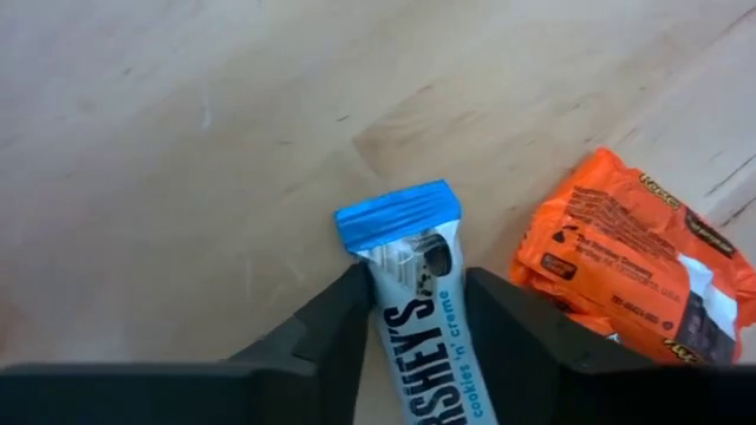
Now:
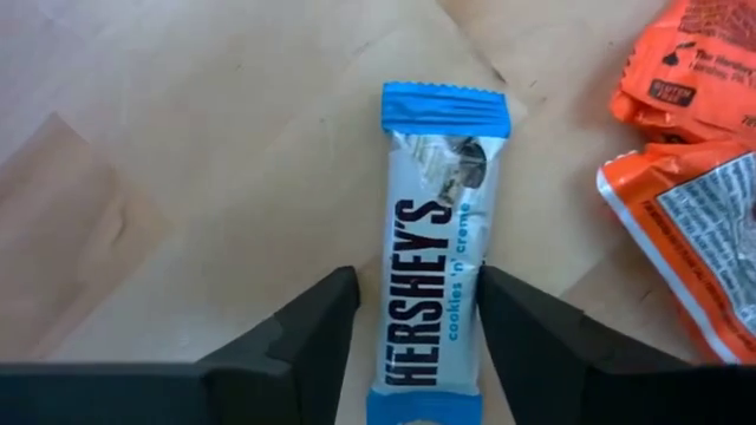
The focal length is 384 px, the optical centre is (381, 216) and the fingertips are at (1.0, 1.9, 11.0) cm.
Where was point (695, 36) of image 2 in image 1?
[577, 221]
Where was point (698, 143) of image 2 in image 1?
[579, 312]
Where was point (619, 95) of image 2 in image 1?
[516, 263]
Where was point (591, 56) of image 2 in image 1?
[496, 218]
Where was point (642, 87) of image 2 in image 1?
[535, 258]
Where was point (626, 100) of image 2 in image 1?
[522, 268]
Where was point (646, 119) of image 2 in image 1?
[538, 285]
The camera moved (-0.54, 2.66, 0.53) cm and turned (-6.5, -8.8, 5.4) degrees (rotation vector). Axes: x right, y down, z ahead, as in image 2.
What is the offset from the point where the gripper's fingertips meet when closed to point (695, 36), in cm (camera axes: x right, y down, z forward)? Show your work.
Same point in image 1: (577, 221)
Lens distortion: small
With the camera's turn undone = (577, 221) rotated by (6.5, 8.8, -5.4) degrees = (658, 152)
Parallax in y = 152 - 36 = 116 px
Pixels from centre = 152 - 216 = -64 px
Depth = (focal length × move down - pixels from centre × move ahead) / parallax = (384 × 2.66 - (-64) × 0.53) / 116 = (1021.44 - (-33.92)) / 116 = 1055.36 / 116 = 9.1 cm
Right of the camera = (x - centre x) × depth / focal length = (695 - 381) × 9.1 / 384 = 7.4 cm
Down from the camera = (y - centre y) × depth / focal length = (36 - 216) × 9.1 / 384 = -4.3 cm
Offset = (right, down, depth) - fingertips = (7.4, -4.3, 9.1) - (1.0, 1.9, 11.0) = (6.4, -6.2, -1.9) cm
Would the fingertips close on that exact spot? no
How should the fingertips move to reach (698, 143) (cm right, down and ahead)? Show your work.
Same point in image 1: (579, 312)
Lens distortion: small
With the camera's turn undone = (579, 312) rotated by (6.5, 8.8, -5.4) degrees = (663, 251)
Parallax in y = 251 - 143 = 108 px
Pixels from centre = 251 - 216 = 35 px
Depth = (focal length × move down - pixels from centre × move ahead) / parallax = (384 × 2.66 - 35 × 0.53) / 108 = (1021.44 - 18.55) / 108 = 1002.89 / 108 = 9.3 cm
Right of the camera ≈ 7.8 cm
Down from the camera ≈ -1.8 cm
Offset = (right, down, depth) - fingertips = (7.8, -1.8, 9.3) - (1.0, 1.9, 11.0) = (6.8, -3.7, -1.7) cm
Would the fingertips close on that exact spot? no
